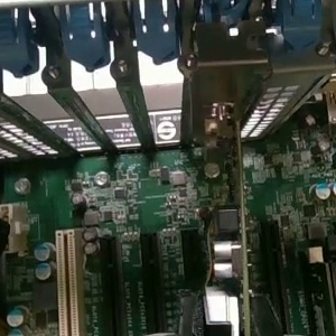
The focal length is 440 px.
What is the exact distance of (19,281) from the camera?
8.99 inches

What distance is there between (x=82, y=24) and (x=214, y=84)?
47mm

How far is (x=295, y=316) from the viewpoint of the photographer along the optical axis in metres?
0.223

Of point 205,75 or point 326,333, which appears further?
point 326,333

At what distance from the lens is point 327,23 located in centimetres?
13.5

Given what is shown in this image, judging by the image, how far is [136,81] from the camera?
0.440 feet

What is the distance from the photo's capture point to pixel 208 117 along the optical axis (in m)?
0.177

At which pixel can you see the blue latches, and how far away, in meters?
(83, 36), 0.119 meters

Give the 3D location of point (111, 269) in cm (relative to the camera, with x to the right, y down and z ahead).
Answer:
(-2.8, 5.1, 22.6)

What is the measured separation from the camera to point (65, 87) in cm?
13.2

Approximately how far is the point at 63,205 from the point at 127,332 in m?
0.071

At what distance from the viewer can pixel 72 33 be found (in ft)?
0.390

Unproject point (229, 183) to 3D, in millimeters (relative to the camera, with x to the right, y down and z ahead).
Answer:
(32, 8, 233)

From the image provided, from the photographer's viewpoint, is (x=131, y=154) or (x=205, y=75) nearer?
(x=205, y=75)

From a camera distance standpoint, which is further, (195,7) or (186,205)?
(186,205)

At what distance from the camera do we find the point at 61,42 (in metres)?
0.130

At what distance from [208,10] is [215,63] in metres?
0.016

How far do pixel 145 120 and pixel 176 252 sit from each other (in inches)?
3.21

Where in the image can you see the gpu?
(225, 227)
